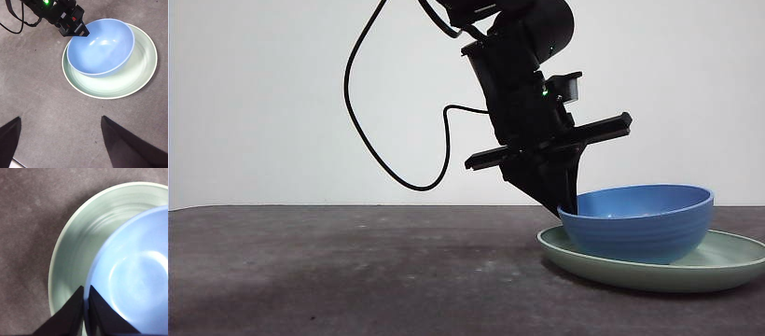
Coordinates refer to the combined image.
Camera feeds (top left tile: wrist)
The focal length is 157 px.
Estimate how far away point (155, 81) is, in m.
0.323
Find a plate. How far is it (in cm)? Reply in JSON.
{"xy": [135, 75], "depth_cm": 33.2}
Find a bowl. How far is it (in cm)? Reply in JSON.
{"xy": [100, 47], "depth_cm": 37.9}
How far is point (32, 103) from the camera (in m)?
0.372
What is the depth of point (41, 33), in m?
0.459
